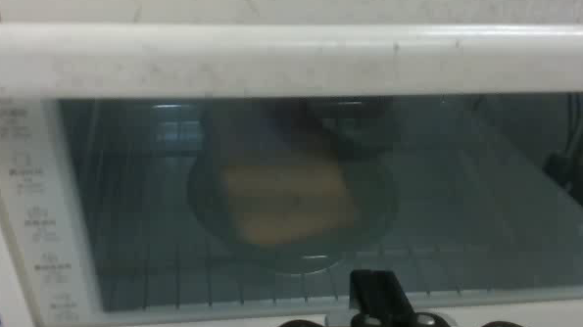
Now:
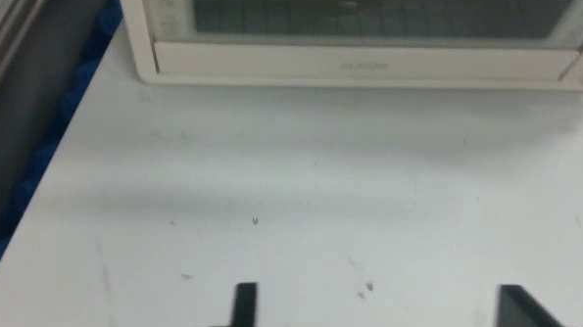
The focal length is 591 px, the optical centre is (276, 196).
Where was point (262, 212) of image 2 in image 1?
out of view
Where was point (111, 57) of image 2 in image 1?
out of view
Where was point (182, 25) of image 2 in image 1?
[83, 306]
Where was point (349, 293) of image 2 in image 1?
out of view
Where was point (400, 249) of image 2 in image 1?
out of view
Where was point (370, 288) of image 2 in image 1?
out of view
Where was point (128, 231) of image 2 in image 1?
out of view
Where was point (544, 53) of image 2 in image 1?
[578, 300]
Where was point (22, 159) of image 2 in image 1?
out of view
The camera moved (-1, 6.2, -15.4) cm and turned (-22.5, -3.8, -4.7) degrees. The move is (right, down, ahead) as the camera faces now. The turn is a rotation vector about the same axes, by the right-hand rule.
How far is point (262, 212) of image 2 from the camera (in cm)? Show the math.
In image 1: out of view, so can't triangulate
Estimated depth ≈ 55.4 cm
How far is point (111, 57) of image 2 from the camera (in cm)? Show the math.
In image 1: out of view, so can't triangulate
Estimated depth ≈ 63.7 cm
